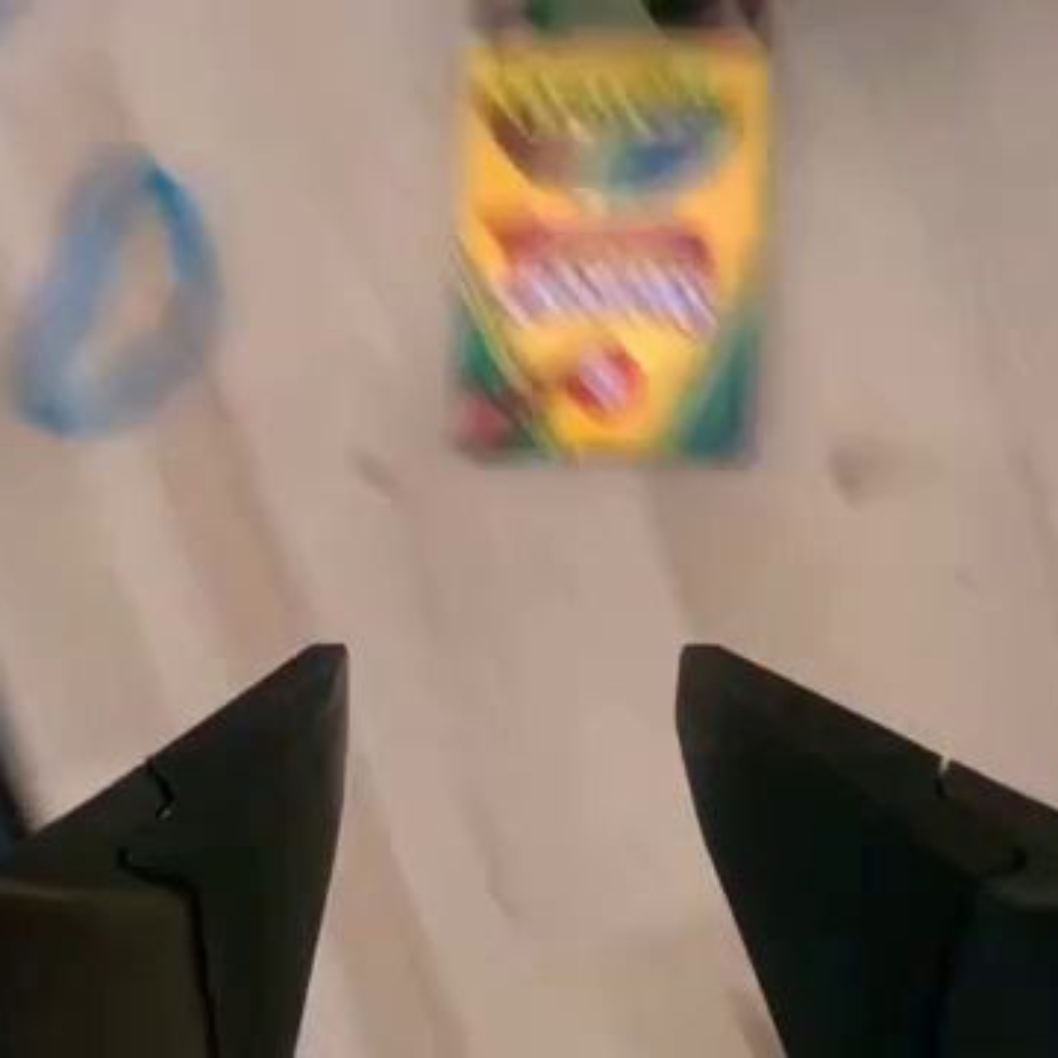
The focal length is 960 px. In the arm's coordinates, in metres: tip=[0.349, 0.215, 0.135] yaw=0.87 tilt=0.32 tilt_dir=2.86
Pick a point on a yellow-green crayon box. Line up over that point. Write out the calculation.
Yellow-green crayon box: at (618, 119)
Spot straight below the gripper: (549, 559)
Error right in the image ≈ 0.016 m
Error up in the image ≈ 0.109 m
Image right, in the arm's axes = (cos(yaw), sin(yaw)) = (cos(0.87), sin(0.87)) = (0.645, 0.764)
Image up, in the arm's axes = (-sin(yaw), cos(yaw)) = (-0.764, 0.645)
Move = error right × image right + error up × image up = 0.016 × (0.645, 0.764) + 0.109 × (-0.764, 0.645) = (-0.073, 0.083) m
Target = tip + move = (0.349, 0.215) + (-0.073, 0.083) = (0.276, 0.298) m
Length of the move = √((-0.073)² + 0.083²) = 0.111 m
Lined up before moving (within 0.02 m)? 0.111 ≥ 0.02, so no
